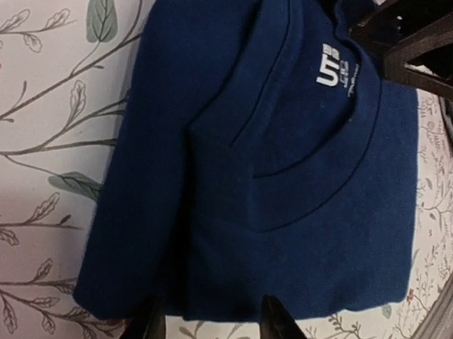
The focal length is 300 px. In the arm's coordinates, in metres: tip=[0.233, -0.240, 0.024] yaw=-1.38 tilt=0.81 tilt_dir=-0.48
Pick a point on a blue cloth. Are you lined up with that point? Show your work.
Blue cloth: pixel (261, 179)
Going straight down, the gripper lands at: (193, 298)
Gap right in the image ≈ 0.027 m
Gap up in the image ≈ 0.046 m
Image right, in the arm's axes = (cos(yaw), sin(yaw)) = (cos(-1.38), sin(-1.38)) = (0.190, -0.982)
Image up, in the arm's axes = (-sin(yaw), cos(yaw)) = (0.982, 0.190)
Move = gap right × image right + gap up × image up = 0.027 × (0.190, -0.982) + 0.046 × (0.982, 0.190) = (0.050, -0.018) m
New position = tip + move = (0.233, -0.240) + (0.050, -0.018) = (0.283, -0.258) m
Length of the move = √(0.050² + (-0.018)²) = 0.053 m
Lined up (within 0.02 m)? 0.053 ≥ 0.02, so no
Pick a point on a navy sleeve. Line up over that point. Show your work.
Navy sleeve: pixel (195, 32)
Going straight down, the gripper lands at: (193, 298)
Gap right in the image ≈ -0.005 m
Gap up in the image ≈ 0.102 m
Image right, in the arm's axes = (cos(yaw), sin(yaw)) = (cos(-1.38), sin(-1.38)) = (0.190, -0.982)
Image up, in the arm's axes = (-sin(yaw), cos(yaw)) = (0.982, 0.190)
Move = gap right × image right + gap up × image up = -0.005 × (0.190, -0.982) + 0.102 × (0.982, 0.190) = (0.099, 0.024) m
New position = tip + move = (0.233, -0.240) + (0.099, 0.024) = (0.332, -0.216) m
Length of the move = √(0.099² + 0.024²) = 0.102 m
Lined up before moving (within 0.02 m)? 0.102 ≥ 0.02, so no
